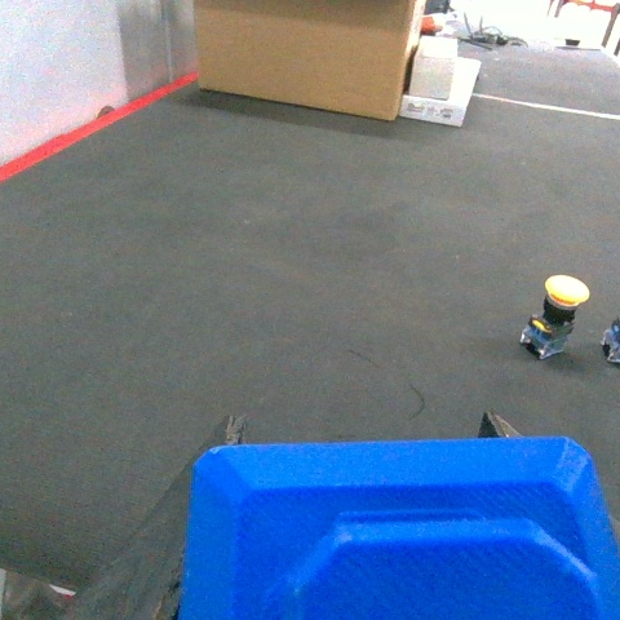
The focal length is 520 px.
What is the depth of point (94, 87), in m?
0.964
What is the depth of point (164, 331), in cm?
50.9
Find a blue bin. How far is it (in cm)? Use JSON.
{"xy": [474, 528], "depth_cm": 5.6}
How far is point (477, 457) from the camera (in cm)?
6.4
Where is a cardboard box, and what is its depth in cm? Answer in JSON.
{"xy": [423, 109], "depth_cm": 112.0}
